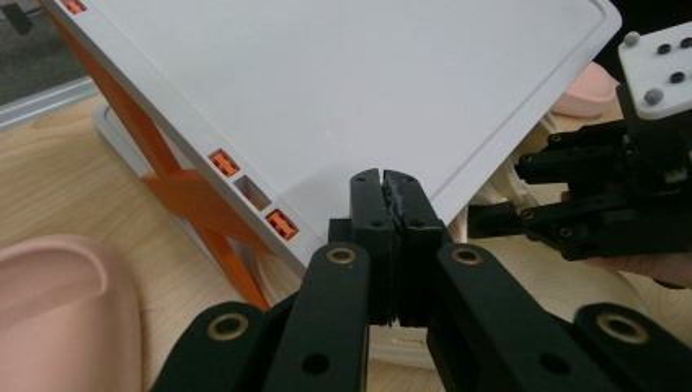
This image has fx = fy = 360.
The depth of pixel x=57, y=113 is 11 inches.
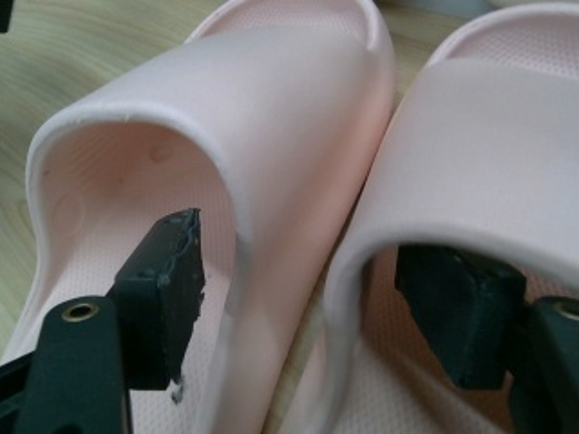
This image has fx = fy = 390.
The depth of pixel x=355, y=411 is 4 inches.
